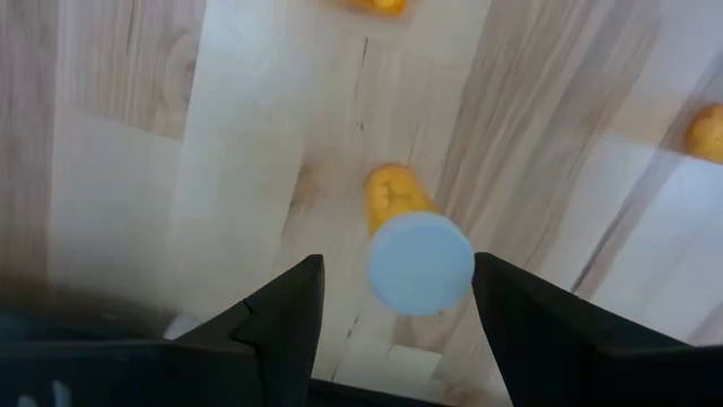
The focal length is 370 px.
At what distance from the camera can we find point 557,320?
0.219 ft

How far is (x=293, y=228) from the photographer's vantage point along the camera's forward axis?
5.91 inches

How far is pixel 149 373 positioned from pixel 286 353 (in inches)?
1.46

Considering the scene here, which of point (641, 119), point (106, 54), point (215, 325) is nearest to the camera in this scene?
point (215, 325)

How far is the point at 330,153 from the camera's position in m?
0.140

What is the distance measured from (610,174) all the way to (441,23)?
9.5cm

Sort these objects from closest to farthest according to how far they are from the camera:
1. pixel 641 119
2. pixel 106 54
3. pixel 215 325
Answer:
pixel 215 325 < pixel 106 54 < pixel 641 119

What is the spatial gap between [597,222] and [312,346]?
13.7cm

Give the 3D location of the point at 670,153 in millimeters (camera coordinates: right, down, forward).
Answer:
(127, -22, 151)

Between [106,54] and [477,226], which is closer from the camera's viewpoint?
[106,54]

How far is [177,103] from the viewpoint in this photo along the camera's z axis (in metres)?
0.130

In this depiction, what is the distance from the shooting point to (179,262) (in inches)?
5.96

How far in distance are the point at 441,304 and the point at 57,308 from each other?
165mm

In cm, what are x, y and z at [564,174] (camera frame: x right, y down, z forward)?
(8.2, -1.3, 15.1)

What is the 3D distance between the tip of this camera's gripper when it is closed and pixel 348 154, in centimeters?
5.3

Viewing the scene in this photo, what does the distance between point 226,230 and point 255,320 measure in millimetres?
91

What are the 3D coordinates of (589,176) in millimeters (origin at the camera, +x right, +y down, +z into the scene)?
(93, -13, 152)

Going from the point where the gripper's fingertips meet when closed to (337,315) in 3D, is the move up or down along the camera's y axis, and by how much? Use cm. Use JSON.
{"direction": "down", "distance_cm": 3.1}

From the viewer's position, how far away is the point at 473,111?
13.9 cm

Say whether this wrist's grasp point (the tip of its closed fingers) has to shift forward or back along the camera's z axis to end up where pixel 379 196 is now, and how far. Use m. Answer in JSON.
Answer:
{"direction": "forward", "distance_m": 0.018}

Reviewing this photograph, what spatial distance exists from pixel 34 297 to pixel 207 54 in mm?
127

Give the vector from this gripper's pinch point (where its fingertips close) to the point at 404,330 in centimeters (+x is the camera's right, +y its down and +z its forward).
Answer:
(0.9, 3.9, 6.3)

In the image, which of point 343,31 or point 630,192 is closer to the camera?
point 343,31

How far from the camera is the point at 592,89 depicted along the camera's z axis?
13.9 cm

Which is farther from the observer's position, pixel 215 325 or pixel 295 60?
pixel 295 60

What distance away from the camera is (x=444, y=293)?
0.088m

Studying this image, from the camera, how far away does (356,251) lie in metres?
0.156
